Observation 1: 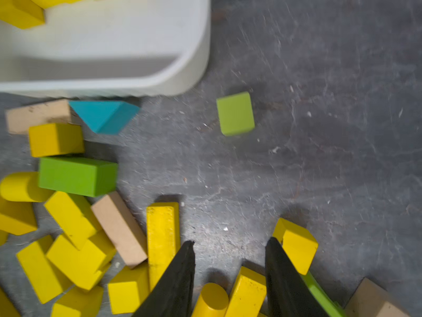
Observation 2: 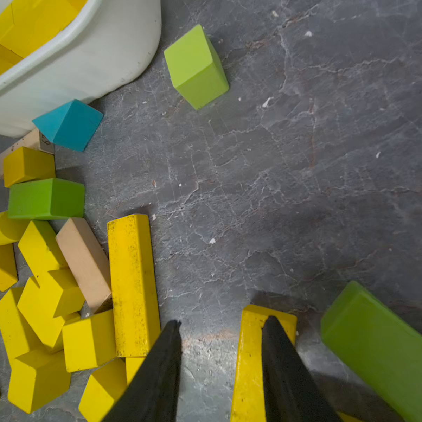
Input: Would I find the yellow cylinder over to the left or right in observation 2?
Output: left
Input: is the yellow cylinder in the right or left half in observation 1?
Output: left
